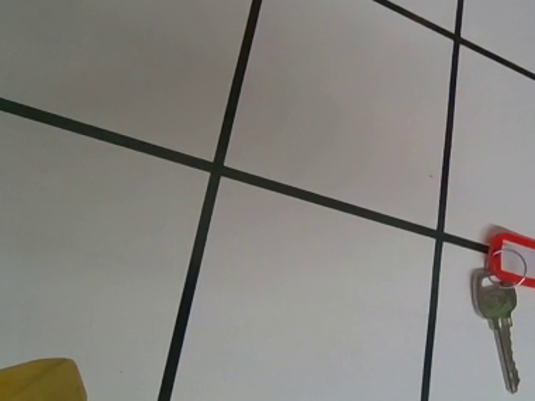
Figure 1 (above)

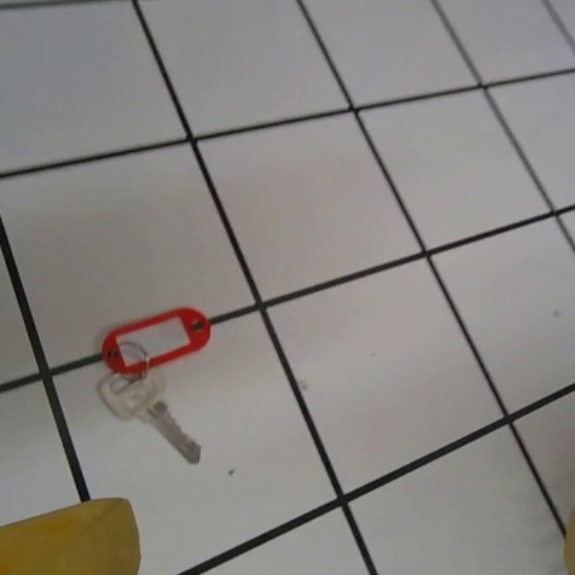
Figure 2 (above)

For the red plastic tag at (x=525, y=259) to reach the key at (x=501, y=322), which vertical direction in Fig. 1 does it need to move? down
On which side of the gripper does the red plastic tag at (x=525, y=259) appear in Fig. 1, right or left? right
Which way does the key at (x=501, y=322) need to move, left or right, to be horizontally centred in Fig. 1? left
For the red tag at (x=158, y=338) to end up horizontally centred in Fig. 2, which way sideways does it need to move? right
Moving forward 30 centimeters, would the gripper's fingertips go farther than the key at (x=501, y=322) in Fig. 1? yep
